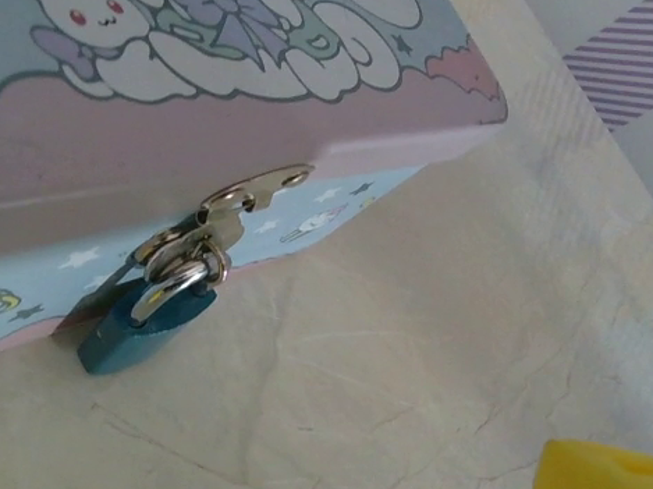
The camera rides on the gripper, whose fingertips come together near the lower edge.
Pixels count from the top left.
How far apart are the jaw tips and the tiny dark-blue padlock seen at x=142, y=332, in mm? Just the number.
36
